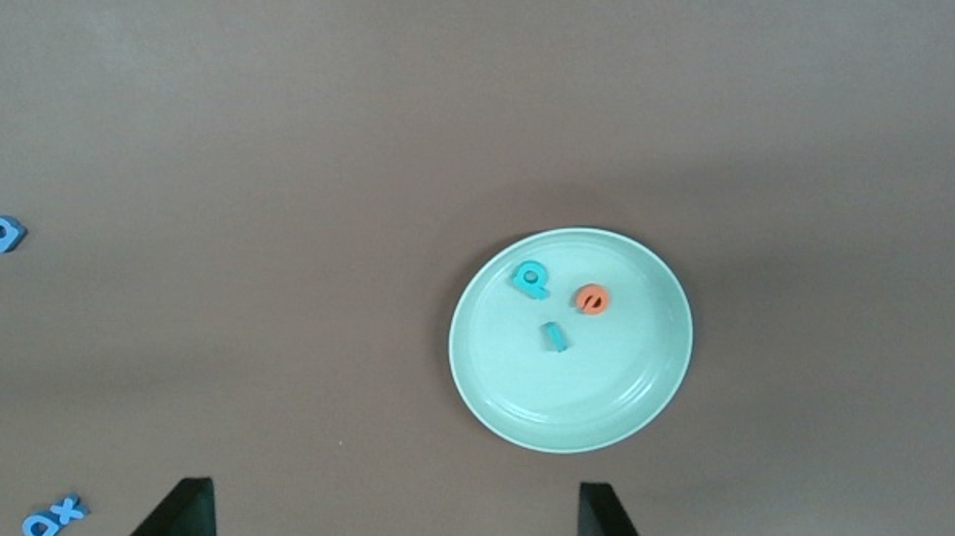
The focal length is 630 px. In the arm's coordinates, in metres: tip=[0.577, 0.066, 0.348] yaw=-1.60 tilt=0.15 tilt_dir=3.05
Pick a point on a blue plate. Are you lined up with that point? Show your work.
Blue plate: at (577, 399)
Going straight down, the gripper lands at: (429, 231)
Error right in the image ≈ 0.126 m
Error up in the image ≈ -0.151 m
Image right, in the arm's axes = (cos(yaw), sin(yaw)) = (cos(-1.60), sin(-1.60)) = (-0.029, -1.000)
Image up, in the arm's axes = (-sin(yaw), cos(yaw)) = (1.000, -0.029)
Move = error right × image right + error up × image up = 0.126 × (-0.029, -1.000) + (-0.151) × (1.000, -0.029) = (-0.155, -0.122) m
New position = tip + move = (0.577, 0.066) + (-0.155, -0.122) = (0.422, -0.056) m
Distance to move = √((-0.155)² + (-0.122)²) = 0.197 m
Lined up (within 0.02 m)? 0.197 ≥ 0.02, so no
